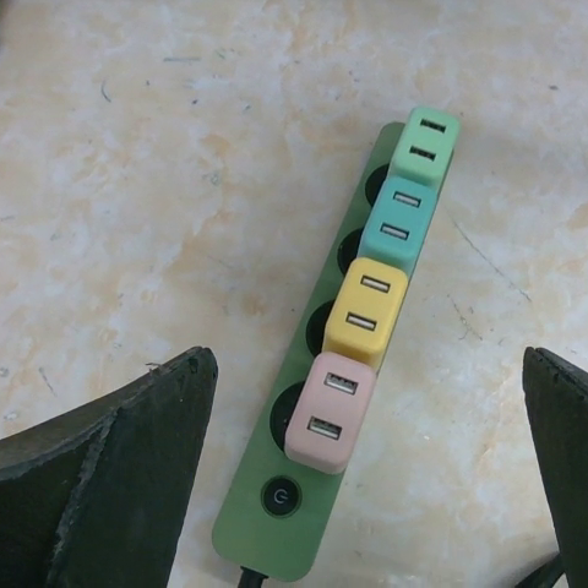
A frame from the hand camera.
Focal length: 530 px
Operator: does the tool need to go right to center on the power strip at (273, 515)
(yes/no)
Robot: no
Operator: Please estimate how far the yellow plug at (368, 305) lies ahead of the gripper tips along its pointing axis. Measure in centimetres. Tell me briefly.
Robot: The approach depth from the fingertips to the yellow plug at (368, 305) is about 5.5 centimetres.
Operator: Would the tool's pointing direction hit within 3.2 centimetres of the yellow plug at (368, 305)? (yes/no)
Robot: no
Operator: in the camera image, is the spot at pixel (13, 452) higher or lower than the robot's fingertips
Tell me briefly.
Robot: In the camera image, the spot at pixel (13, 452) appears lower than the robot's fingertips.
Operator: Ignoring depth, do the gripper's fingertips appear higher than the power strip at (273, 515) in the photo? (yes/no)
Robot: Yes.
